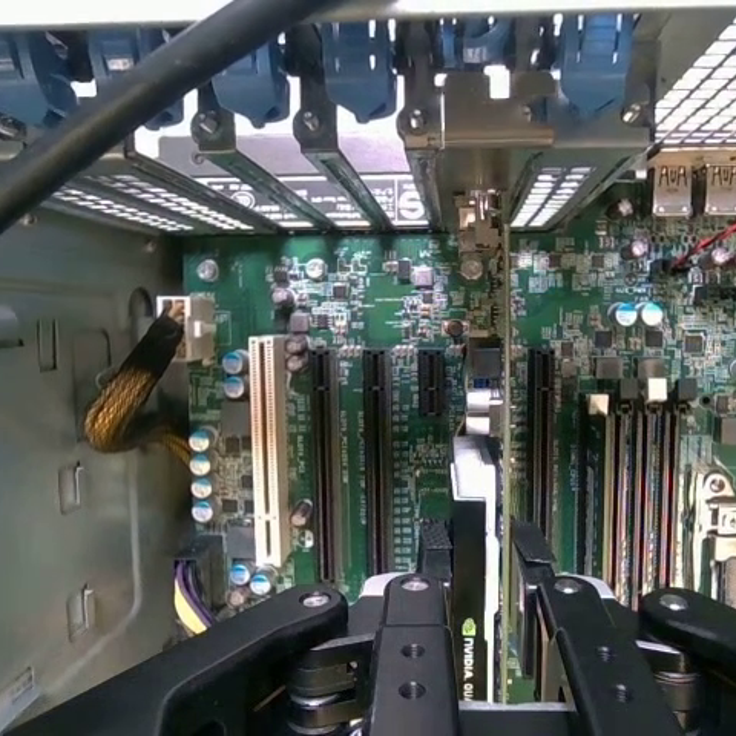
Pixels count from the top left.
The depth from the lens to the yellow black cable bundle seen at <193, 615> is 8.0 inches.
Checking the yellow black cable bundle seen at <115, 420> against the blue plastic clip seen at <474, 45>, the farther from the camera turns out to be the yellow black cable bundle.
